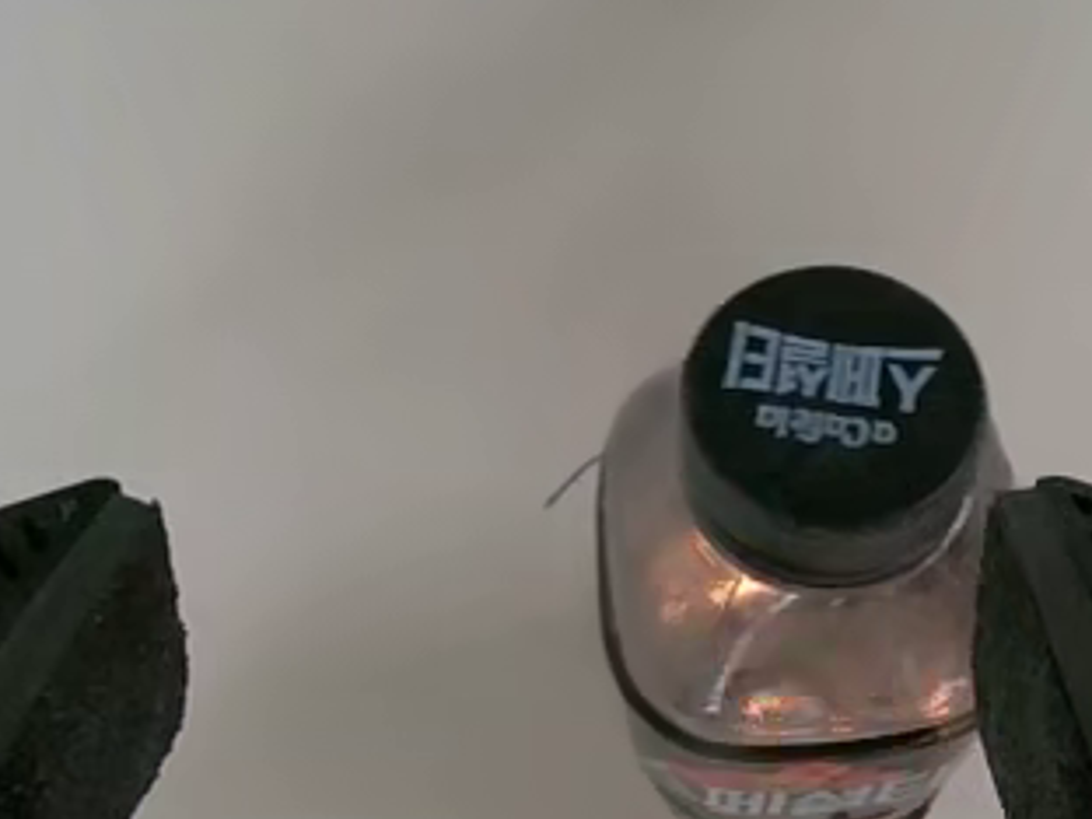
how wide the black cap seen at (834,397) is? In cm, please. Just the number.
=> 3.7
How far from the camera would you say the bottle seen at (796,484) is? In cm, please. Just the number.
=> 16.6
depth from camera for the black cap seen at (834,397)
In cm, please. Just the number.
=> 17.1
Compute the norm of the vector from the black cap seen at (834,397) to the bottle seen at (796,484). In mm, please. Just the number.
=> 13
